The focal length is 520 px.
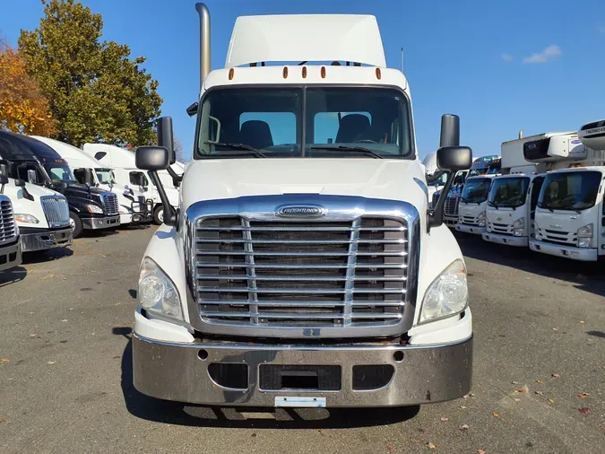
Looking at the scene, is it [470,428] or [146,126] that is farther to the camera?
[146,126]

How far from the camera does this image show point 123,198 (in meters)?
18.6

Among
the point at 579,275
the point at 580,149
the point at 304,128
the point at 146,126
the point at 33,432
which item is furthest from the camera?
the point at 146,126

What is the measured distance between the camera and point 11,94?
21281 mm

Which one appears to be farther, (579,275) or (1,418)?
(579,275)

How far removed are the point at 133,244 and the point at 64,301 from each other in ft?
23.8

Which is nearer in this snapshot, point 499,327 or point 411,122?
point 411,122

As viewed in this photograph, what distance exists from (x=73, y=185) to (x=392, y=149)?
13643 mm

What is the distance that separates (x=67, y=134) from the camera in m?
28.0

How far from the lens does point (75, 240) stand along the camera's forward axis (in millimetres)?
15570

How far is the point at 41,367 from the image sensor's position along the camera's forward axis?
491 cm

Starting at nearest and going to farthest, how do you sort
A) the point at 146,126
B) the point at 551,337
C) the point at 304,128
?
the point at 304,128 → the point at 551,337 → the point at 146,126

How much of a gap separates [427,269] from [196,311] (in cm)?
148

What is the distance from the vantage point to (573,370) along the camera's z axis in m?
4.88

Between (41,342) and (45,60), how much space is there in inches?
1006

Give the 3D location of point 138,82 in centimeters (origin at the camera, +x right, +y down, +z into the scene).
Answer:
(-965, -847, 3078)

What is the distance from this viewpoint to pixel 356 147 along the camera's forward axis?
4.36 metres

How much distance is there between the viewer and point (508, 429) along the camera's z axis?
368 centimetres

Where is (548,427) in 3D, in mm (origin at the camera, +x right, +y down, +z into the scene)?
(1753, 1424, 3719)

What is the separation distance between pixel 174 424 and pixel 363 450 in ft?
4.44

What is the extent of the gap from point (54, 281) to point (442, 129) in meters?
7.56

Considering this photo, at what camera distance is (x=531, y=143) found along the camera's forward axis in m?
13.5

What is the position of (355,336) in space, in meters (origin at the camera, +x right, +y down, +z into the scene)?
(0.32, 0.67, 3.21)
